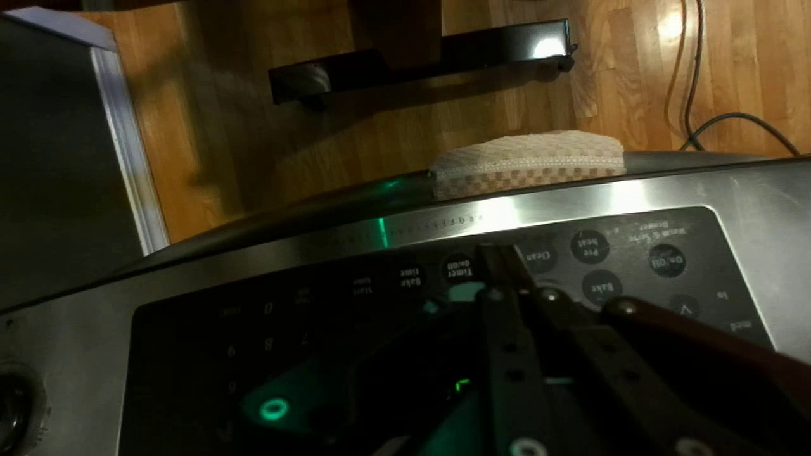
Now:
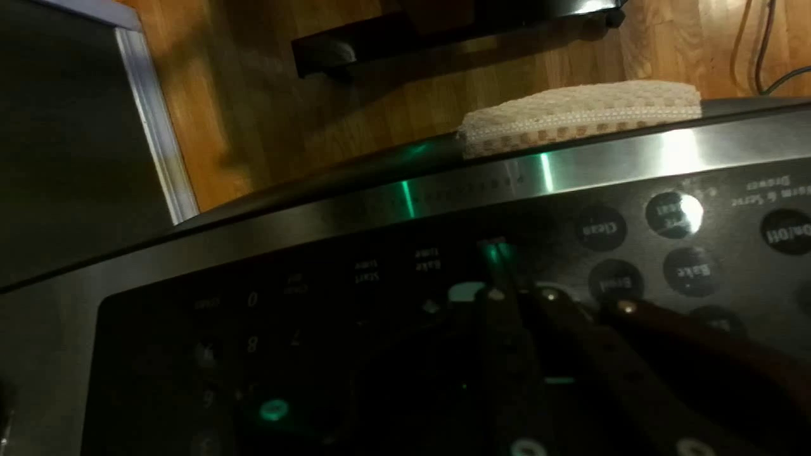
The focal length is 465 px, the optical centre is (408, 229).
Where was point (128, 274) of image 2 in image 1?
[159, 287]
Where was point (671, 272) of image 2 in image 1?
[587, 288]
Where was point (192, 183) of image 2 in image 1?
[161, 201]
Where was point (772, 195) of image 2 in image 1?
[656, 234]
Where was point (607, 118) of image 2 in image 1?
[550, 164]
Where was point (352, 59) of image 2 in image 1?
[326, 90]
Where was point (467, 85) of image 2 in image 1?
[432, 117]
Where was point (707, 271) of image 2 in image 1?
[611, 288]
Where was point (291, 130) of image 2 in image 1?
[263, 152]
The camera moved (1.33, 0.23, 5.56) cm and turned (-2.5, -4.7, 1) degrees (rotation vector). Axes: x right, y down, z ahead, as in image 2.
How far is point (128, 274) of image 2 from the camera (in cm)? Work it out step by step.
Same point in image 1: (159, 287)
Lens distortion: small
Without the rotation = (159, 287) rotated by (2.5, 4.7, -1) degrees = (208, 268)
Shift in x = 208 - 128 = 80 px
Pixels from centre = 208 - 408 = -200 px
Depth = (focal length * move right - pixels from centre * move ahead) / shift = (465 * 1.33 - (-200) * 5.56) / 80 = (618.45 - (-1112)) / 80 = 1730.45 / 80 = 21.6 cm
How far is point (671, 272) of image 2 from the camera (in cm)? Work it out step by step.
Same point in image 1: (587, 288)
Lens distortion: small
Without the rotation = (587, 288) rotated by (2.5, 4.7, -1) degrees = (632, 266)
Shift in x = 632 - 671 = -39 px
Pixels from centre = 632 - 408 = 224 px
Depth = (focal length * move right - pixels from centre * move ahead) / shift = (465 * 1.33 - 224 * 5.56) / (-39) = (618.45 - 1245.44) / (-39) = -626.99 / (-39) = 16.1 cm
